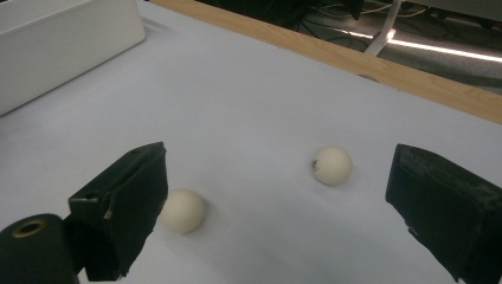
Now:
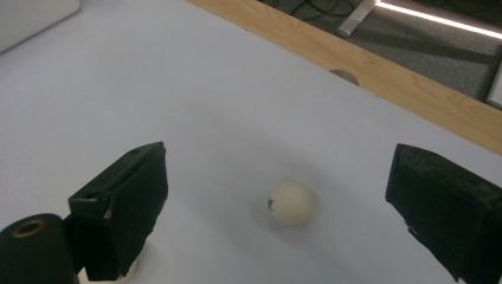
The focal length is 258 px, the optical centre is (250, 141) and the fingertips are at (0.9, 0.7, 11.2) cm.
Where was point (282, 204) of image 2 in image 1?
[325, 166]
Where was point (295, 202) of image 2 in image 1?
[336, 167]
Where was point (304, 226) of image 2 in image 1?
[342, 187]
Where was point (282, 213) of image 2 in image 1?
[325, 171]
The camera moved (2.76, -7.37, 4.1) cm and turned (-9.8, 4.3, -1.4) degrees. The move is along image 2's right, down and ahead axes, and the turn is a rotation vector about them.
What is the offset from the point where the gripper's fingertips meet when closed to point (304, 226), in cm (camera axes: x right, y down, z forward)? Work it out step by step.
Same point in image 1: (342, 187)
Lens distortion: small
Without the rotation = (342, 187) rotated by (9.8, -4.3, 1.4) degrees = (319, 144)
Disparity in y = 144 - 226 = -82 px
Pixels from centre = 144 - 141 = 3 px
Depth = (focal length * move down - pixels from centre * move ahead) / disparity = (258 * (-7.37) - 3 * 4.1) / (-82) = (-1901.46 - 12.3) / (-82) = -1913.76 / (-82) = 23.3 cm
Right of the camera = (x - centre x) * depth / focal length = (304 - 250) * 23.3 / 258 = 4.9 cm
Down from the camera = (y - centre y) * depth / focal length = (226 - 141) * 23.3 / 258 = 7.7 cm
From the fingertips = (right, down, depth) - fingertips = (4.9, 7.7, 23.3) - (0.9, 0.7, 11.2) = (4.0, 7.0, 12.1) cm
Would the fingertips close on that exact spot? no
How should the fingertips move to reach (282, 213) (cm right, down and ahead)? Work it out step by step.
Same point in image 1: (325, 171)
Lens distortion: small
Without the rotation = (325, 171) rotated by (9.8, -4.3, 1.4) degrees = (304, 128)
Disparity in y = 128 - 213 = -85 px
Pixels from centre = 128 - 141 = -13 px
Depth = (focal length * move down - pixels from centre * move ahead) / disparity = (258 * (-7.37) - (-13) * 4.1) / (-85) = (-1901.46 - (-53.3)) / (-85) = -1848.16 / (-85) = 21.7 cm
Right of the camera = (x - centre x) * depth / focal length = (282 - 250) * 21.7 / 258 = 2.7 cm
Down from the camera = (y - centre y) * depth / focal length = (213 - 141) * 21.7 / 258 = 6.1 cm
From the fingertips = (right, down, depth) - fingertips = (2.7, 6.1, 21.7) - (0.9, 0.7, 11.2) = (1.8, 5.4, 10.5) cm
Would the fingertips close on that exact spot? no
